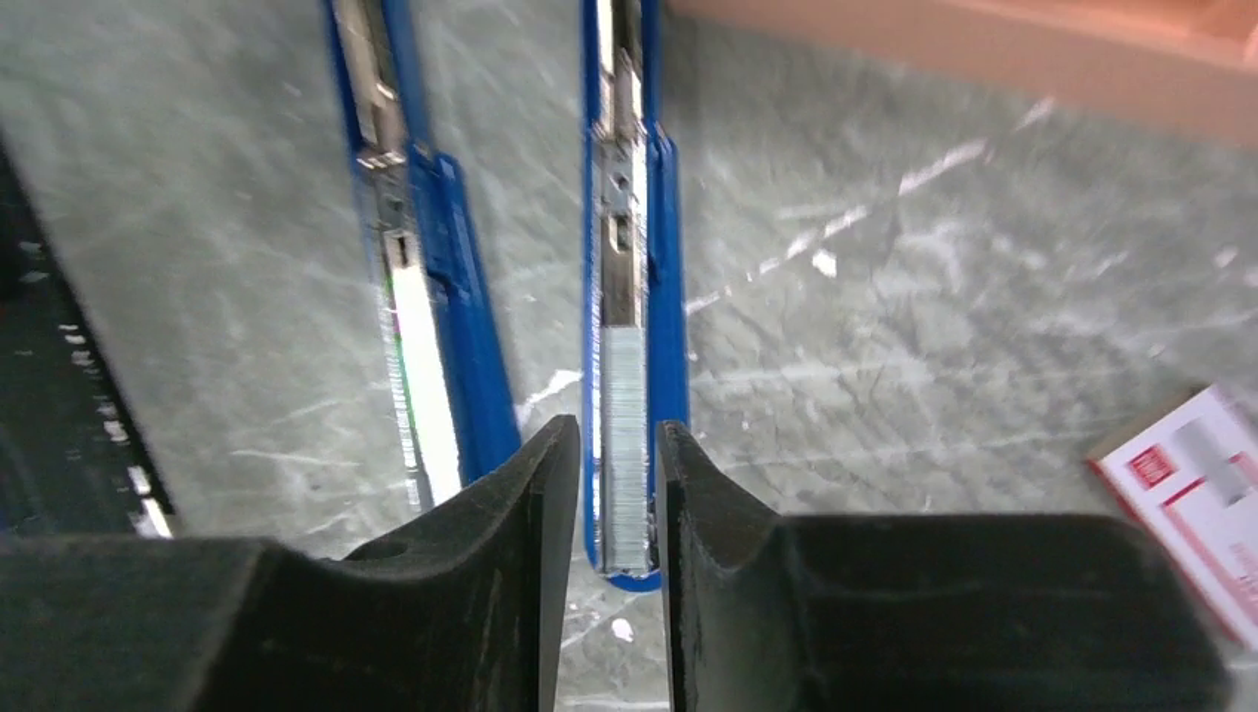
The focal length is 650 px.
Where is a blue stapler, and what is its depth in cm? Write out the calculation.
Location: (447, 374)
Endpoints: (369, 255), (474, 236)
Apparent span = √((474 − 369)² + (255 − 236)²) = 107 px
Physical span ≈ 3.5 cm
Depth = focal length × physical span ÷ apparent span = 650 × 3.5 ÷ 107 = 21.3 cm
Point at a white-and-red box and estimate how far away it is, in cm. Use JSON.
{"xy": [1177, 463], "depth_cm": 18.9}
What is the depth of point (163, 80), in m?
0.251
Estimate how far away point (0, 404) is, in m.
0.254
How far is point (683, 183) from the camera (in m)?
0.222
